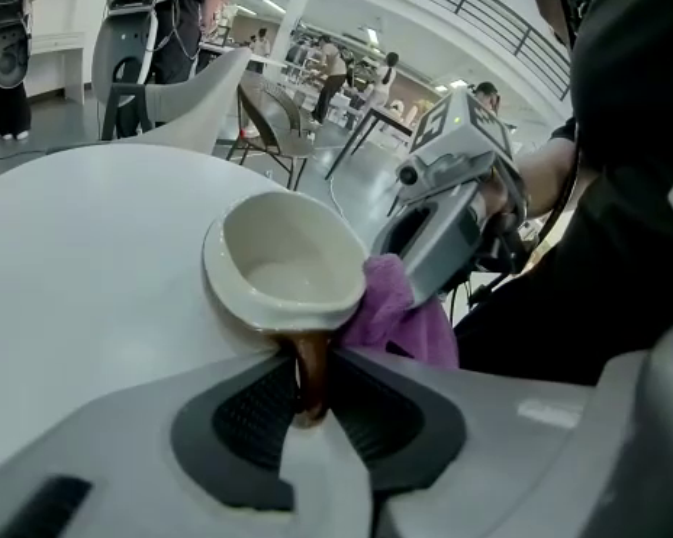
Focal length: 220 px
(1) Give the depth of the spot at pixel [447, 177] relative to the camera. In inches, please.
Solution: It's about 6.3 in away.
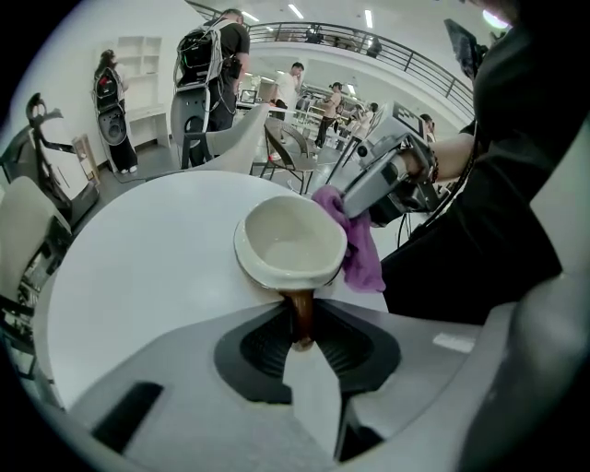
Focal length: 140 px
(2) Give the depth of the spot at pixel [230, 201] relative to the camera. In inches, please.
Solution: It's about 8.4 in away.
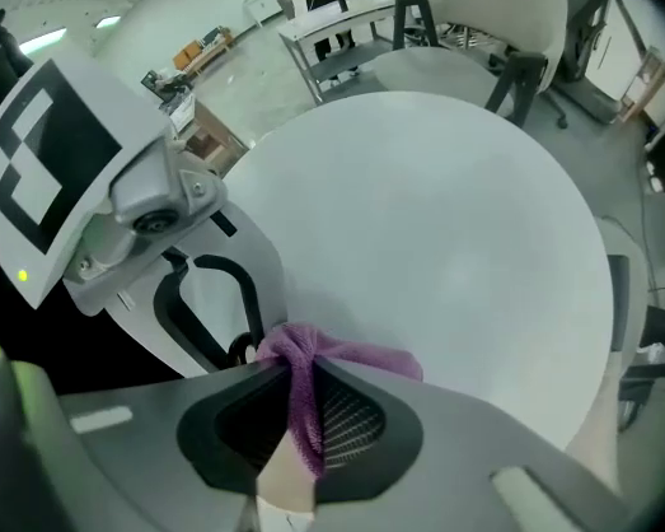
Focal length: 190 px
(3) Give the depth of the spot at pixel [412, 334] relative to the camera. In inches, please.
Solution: It's about 5.4 in away.
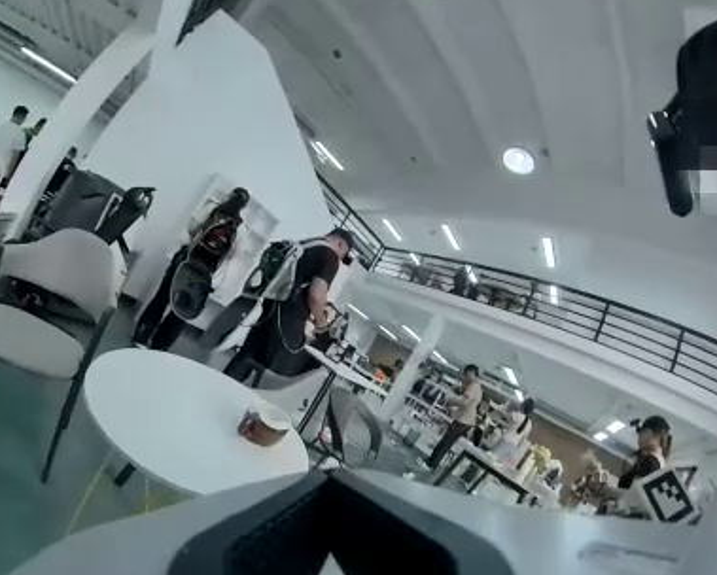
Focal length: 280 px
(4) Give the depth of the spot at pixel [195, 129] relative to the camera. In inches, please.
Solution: It's about 116.7 in away.
